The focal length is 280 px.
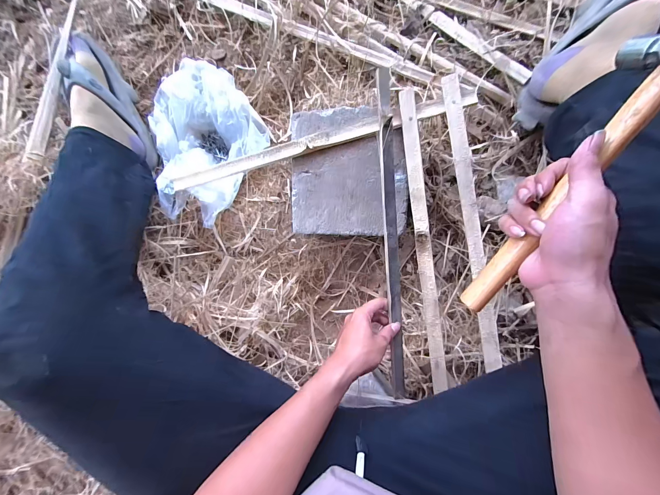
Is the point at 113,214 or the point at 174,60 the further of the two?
the point at 174,60

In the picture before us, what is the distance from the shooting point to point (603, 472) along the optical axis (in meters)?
0.21

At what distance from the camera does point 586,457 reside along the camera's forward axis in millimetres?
217

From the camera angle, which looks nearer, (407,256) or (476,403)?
(476,403)

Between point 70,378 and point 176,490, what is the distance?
0.16m

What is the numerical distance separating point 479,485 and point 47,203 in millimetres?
645

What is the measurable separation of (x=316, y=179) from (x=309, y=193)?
0.03 metres

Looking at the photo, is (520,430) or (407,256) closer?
(520,430)

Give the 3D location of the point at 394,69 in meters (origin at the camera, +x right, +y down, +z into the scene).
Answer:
(0.113, -0.312, 0.487)

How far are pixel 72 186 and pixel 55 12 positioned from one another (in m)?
0.46

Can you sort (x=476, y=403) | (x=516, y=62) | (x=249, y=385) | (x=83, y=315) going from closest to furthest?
(x=83, y=315), (x=476, y=403), (x=249, y=385), (x=516, y=62)

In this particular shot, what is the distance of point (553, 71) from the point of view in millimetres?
412

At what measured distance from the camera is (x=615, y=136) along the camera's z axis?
0.743ft

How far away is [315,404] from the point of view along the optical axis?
1.063ft

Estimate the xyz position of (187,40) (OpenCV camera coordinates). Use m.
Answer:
(-0.288, -0.419, 0.563)

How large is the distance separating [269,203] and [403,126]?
29.8cm

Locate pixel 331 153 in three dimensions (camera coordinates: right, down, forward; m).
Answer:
(0.002, -0.156, 0.463)

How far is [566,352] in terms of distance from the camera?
23.2 centimetres

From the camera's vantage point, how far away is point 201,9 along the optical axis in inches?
21.06

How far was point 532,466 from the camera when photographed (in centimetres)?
29.0

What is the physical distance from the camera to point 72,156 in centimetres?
44.2

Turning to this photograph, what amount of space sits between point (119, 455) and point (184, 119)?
54.6 centimetres

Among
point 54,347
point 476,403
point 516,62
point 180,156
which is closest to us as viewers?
point 54,347
